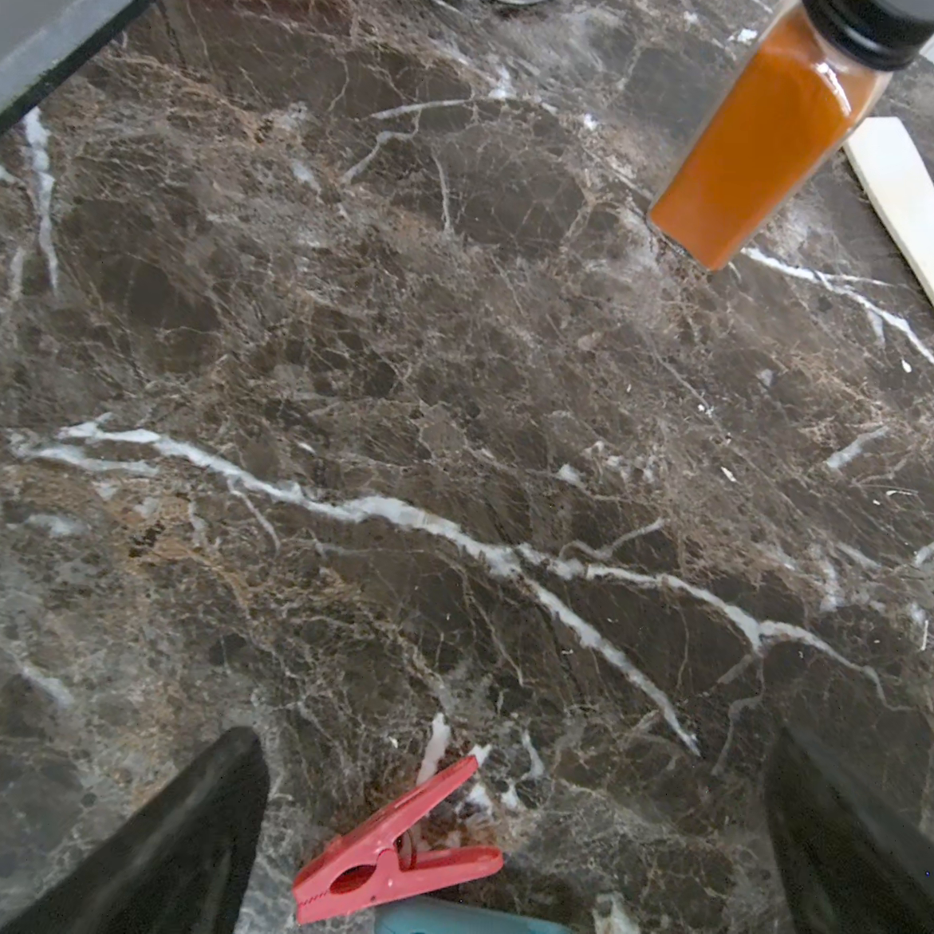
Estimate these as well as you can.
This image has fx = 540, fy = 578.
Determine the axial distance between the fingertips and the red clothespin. 2.1 centimetres
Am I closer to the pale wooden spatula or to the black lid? The black lid
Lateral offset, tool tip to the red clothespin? Left: 4.0 centimetres
